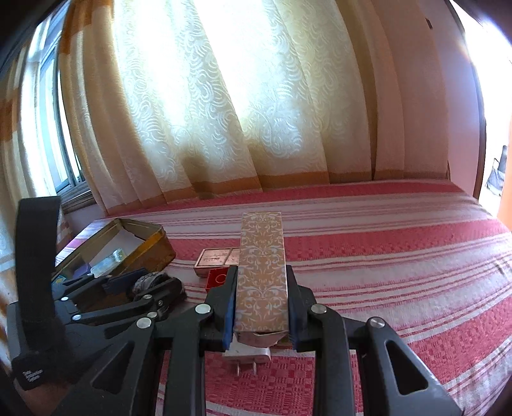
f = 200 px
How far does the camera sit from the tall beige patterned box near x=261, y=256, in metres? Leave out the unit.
0.105
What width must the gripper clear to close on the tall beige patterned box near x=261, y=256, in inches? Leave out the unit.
1.0
